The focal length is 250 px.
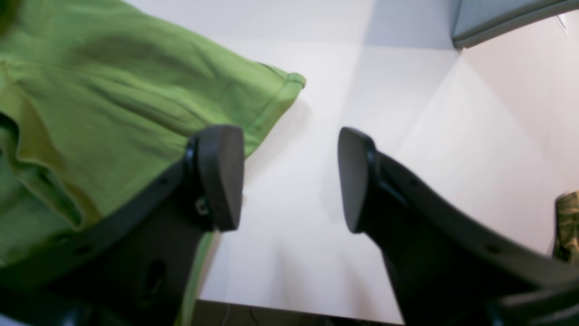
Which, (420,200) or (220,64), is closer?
(420,200)

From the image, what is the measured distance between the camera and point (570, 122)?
478mm

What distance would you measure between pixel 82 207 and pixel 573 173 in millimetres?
753

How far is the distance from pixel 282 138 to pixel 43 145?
0.515ft

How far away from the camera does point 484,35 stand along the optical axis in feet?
0.93

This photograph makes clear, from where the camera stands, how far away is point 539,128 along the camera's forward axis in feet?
1.38

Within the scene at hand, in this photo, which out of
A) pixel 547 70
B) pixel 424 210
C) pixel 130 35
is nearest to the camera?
pixel 424 210

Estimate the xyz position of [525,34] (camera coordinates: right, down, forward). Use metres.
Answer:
(0.404, -0.221, 0.417)

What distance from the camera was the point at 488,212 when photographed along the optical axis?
347 mm

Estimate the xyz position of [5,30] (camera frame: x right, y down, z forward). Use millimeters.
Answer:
(-167, -78, 141)

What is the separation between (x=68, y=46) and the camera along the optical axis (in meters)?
0.15

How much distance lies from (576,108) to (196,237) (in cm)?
75.5

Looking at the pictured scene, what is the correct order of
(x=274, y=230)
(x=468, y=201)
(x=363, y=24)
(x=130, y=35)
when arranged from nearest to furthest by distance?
(x=130, y=35), (x=274, y=230), (x=363, y=24), (x=468, y=201)

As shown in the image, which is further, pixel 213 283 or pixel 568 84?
pixel 568 84

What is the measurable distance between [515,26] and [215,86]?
1.050 ft

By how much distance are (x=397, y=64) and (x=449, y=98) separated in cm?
9.6

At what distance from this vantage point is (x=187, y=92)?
6.92 inches

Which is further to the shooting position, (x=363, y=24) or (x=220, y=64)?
(x=363, y=24)

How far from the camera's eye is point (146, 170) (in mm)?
169

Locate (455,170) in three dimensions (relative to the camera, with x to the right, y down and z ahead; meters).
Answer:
(0.213, 0.009, 0.318)

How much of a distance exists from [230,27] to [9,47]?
5.38 inches

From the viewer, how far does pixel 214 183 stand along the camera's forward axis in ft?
0.26

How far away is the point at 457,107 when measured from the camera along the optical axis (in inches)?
12.84
